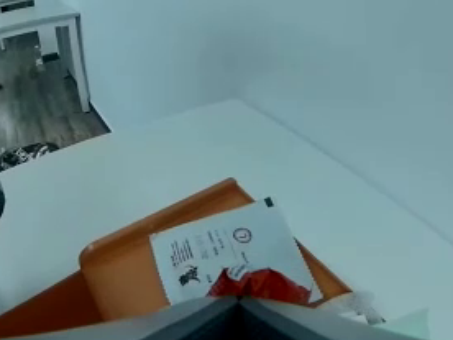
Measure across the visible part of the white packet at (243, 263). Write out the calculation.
Actual size ≈ 9.4 cm
Edges: (164, 289), (297, 246)
Size in the image = √((297 − 164)² + (289 − 246)²) = 140 px
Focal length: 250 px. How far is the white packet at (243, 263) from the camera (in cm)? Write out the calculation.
Distance from the camera = focal length × actual size / size in the image = 250 × 9.4 / 140 = 16.8 cm
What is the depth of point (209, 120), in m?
0.439
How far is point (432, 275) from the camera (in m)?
0.267
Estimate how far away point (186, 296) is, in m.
0.135
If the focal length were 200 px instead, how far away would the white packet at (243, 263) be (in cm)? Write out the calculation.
Distance from the camera = focal length × actual size / size in the image = 200 × 9.4 / 140 = 13.4 cm
